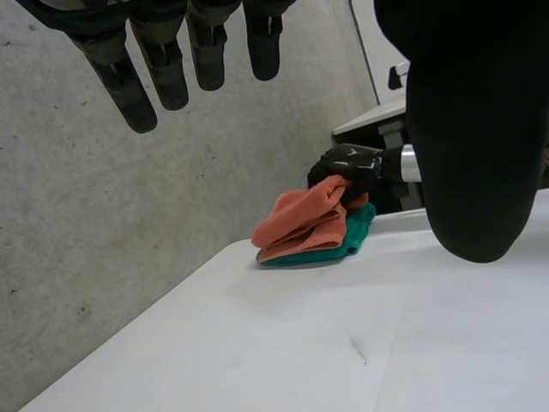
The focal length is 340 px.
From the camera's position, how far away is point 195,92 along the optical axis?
0.963 metres

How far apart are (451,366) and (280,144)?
1.086m

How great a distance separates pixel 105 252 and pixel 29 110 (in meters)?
0.294

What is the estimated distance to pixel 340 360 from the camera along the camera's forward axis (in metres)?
0.366

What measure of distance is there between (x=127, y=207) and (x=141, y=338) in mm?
283

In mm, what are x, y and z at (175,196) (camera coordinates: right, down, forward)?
(-251, -30, 845)

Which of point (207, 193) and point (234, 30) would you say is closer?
point (207, 193)

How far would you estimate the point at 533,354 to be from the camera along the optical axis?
0.291 meters

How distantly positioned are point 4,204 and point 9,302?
0.520ft

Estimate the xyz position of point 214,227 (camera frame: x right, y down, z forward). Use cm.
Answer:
(-17.1, 5.3, 93.8)

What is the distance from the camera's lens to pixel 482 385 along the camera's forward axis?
0.281m

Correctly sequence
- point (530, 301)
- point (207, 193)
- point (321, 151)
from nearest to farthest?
1. point (530, 301)
2. point (207, 193)
3. point (321, 151)

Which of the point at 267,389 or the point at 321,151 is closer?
the point at 267,389

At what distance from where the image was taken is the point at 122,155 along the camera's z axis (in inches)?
29.13

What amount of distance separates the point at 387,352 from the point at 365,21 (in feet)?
7.999

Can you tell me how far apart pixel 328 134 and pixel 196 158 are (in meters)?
0.957

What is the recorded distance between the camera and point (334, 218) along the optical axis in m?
0.579

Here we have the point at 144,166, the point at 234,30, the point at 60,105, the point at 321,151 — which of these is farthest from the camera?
the point at 321,151

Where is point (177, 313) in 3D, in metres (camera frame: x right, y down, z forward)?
(-0.185, 0.199, 0.637)

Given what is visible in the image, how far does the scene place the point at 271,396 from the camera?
35.1 centimetres

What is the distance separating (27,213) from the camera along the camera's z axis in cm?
57.3

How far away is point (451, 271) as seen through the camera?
1.472ft
